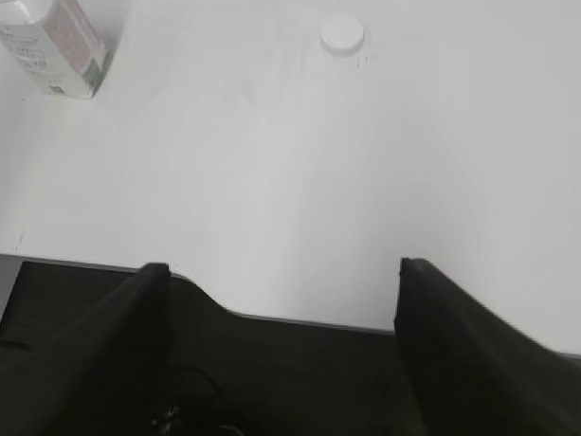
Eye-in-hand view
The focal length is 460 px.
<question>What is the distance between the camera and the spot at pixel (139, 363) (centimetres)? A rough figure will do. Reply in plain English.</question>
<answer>10 centimetres.</answer>
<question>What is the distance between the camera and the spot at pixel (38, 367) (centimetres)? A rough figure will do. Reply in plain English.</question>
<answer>8 centimetres.</answer>
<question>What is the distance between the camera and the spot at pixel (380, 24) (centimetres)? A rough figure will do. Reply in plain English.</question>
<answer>44 centimetres.</answer>
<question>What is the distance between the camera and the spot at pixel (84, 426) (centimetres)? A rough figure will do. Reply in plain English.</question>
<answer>7 centimetres.</answer>
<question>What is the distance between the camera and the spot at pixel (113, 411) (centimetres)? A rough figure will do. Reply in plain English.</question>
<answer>9 centimetres.</answer>
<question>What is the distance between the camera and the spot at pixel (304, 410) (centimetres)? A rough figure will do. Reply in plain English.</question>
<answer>100 centimetres.</answer>
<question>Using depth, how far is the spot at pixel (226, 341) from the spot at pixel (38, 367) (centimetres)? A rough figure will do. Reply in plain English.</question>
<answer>Approximately 102 centimetres.</answer>
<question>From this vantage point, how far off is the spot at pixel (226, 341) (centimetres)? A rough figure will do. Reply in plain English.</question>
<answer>I'd say 106 centimetres.</answer>
